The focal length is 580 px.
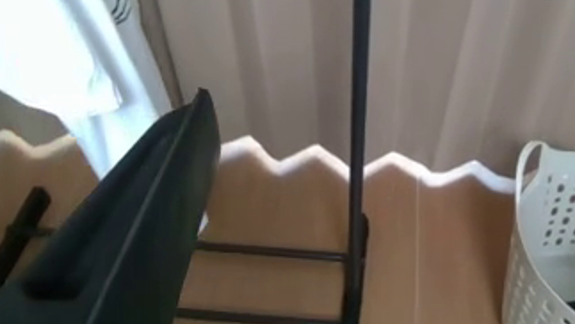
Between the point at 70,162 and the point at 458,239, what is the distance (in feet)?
3.178

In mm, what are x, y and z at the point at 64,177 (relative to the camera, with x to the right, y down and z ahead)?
(-527, 35, 1507)

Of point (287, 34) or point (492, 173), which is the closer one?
point (287, 34)

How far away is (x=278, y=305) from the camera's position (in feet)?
4.053

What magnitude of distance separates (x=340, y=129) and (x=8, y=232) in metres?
0.758

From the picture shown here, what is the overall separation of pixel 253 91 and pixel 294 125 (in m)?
0.144

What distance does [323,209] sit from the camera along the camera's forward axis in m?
1.394

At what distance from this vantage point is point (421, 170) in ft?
4.716

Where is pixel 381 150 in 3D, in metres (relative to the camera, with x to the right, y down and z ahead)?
(0.240, -0.030, 1.448)

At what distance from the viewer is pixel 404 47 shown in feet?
3.986

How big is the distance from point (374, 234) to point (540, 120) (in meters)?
0.464

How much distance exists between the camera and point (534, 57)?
1.136 meters

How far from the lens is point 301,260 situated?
1.299 m

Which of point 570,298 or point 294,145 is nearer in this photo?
point 570,298

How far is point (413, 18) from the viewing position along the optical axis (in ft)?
3.797

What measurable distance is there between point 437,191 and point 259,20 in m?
0.604

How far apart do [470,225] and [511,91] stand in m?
0.332

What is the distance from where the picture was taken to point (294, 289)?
4.112 ft

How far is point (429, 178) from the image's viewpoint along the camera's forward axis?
142.9 cm

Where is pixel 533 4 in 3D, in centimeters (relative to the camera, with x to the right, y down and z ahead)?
(47.3, -30.5, 105.2)
